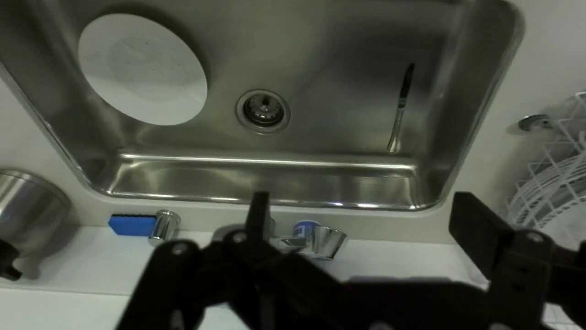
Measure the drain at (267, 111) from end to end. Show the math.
Physical size ≈ 11.1 cm
Edges: (236, 111), (289, 111)
Size in pixels = 289 − 236 = 53 px
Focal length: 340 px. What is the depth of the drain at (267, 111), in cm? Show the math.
Distance = focal length × physical size / size in pixels = 340 × 11.1 / 53 = 71.2 cm
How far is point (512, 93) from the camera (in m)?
0.47
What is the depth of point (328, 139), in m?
0.75
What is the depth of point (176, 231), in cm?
76.6
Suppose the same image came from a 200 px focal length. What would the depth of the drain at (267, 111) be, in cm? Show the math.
Distance = focal length × physical size / size in pixels = 200 × 11.1 / 53 = 41.9 cm
